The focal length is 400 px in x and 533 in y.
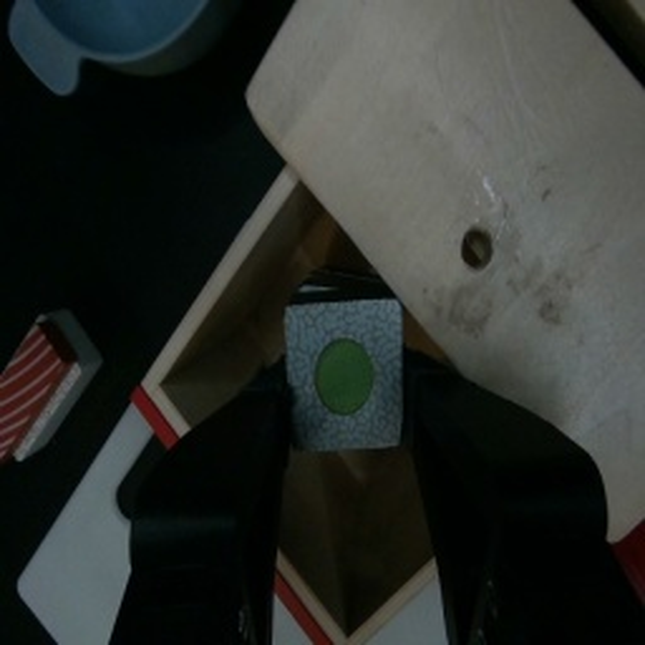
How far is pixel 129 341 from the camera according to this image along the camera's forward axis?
267mm

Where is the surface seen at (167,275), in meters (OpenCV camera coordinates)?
(-0.104, -0.023, 0.258)

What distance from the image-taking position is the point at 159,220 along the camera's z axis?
254 millimetres

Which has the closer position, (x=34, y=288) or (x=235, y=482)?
(x=235, y=482)

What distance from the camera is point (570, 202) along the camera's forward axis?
0.116 metres

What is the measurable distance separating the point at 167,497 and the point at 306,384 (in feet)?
0.179

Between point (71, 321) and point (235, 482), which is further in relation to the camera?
point (71, 321)

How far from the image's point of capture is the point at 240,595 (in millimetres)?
73

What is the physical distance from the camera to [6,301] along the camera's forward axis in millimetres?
276

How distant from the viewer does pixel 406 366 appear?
125mm

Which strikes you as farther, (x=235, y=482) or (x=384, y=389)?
(x=384, y=389)

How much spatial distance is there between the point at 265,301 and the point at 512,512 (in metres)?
0.192

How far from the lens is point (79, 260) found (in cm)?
26.5

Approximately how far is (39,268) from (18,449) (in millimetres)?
95

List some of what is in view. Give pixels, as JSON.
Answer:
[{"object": "pale wooden box", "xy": [479, 152]}]

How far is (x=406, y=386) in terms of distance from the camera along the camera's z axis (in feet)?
0.405

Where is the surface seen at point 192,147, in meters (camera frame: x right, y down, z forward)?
(-0.083, -0.083, 0.246)

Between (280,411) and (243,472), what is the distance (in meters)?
0.033
